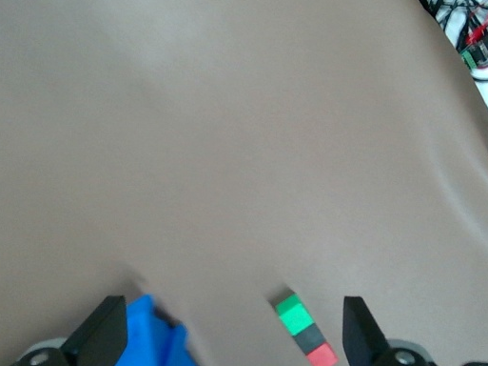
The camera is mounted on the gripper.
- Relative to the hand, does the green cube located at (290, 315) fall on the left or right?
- right
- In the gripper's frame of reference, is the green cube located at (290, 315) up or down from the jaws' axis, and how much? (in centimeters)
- down by 16.3 cm
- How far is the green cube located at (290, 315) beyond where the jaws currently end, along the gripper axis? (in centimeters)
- 35.3 cm
